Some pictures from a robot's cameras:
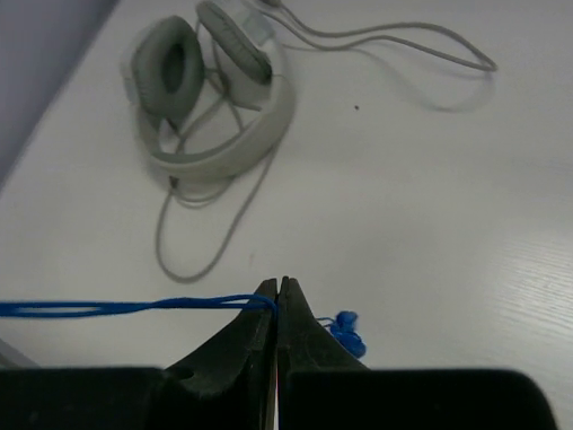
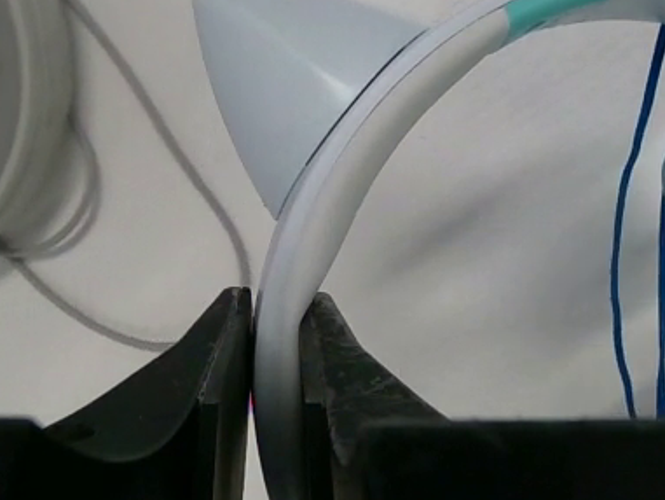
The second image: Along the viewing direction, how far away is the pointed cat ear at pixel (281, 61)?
14 centimeters.
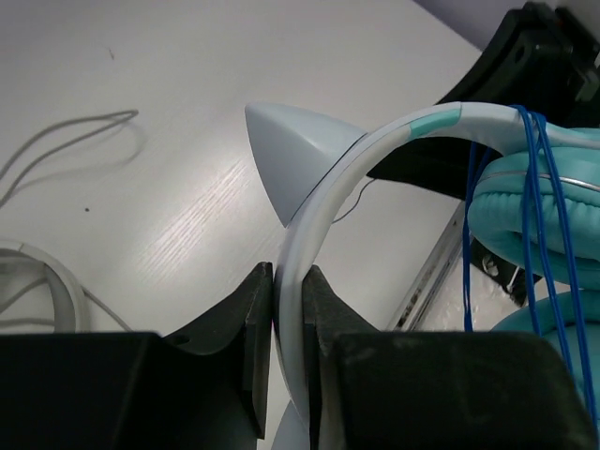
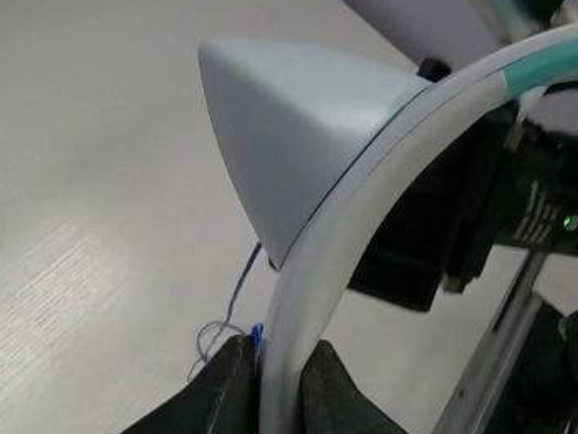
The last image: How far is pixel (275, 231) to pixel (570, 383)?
50 centimeters.
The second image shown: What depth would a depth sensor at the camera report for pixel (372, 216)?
30 centimeters.
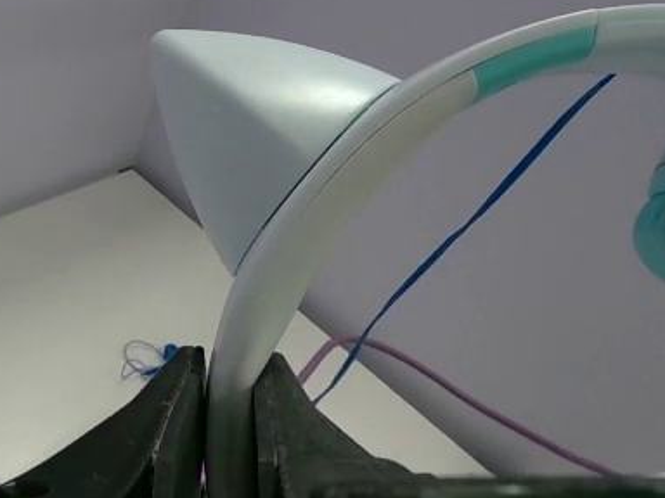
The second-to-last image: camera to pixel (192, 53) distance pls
67 centimeters.
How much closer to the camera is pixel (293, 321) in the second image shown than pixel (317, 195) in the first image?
31 centimeters.
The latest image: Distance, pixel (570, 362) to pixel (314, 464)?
80 centimeters.
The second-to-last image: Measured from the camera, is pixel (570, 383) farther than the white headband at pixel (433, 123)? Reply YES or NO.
YES.
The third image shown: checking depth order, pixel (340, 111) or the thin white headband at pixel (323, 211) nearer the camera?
The thin white headband at pixel (323, 211).
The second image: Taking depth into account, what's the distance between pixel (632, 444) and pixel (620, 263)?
28 centimeters.
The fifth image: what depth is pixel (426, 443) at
90 centimeters.
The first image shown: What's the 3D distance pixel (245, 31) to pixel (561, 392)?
41 centimeters.
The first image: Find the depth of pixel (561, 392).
29 centimeters.
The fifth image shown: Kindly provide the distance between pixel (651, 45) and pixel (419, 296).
77 centimeters.
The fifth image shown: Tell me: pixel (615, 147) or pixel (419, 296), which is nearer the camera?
Pixel (615, 147).
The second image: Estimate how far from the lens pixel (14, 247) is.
33 centimeters.
